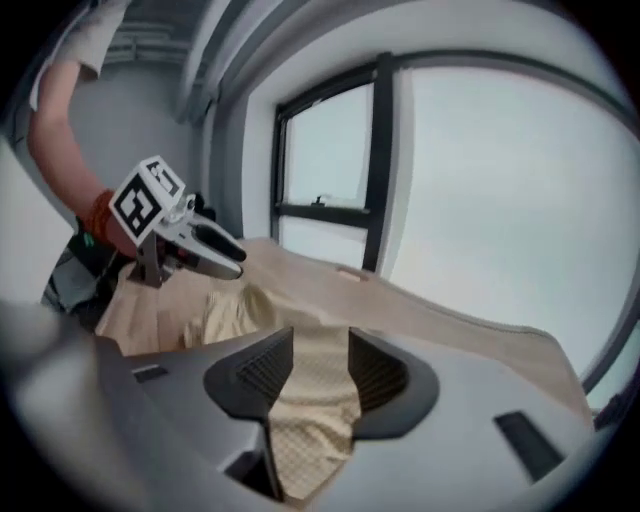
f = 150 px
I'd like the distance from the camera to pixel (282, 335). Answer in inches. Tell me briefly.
Its depth is about 3.5in.
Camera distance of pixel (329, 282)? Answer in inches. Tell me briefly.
About 17.0in from the camera.
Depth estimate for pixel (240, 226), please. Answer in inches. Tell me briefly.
The depth is 43.8in.
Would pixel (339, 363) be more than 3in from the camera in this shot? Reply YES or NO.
YES
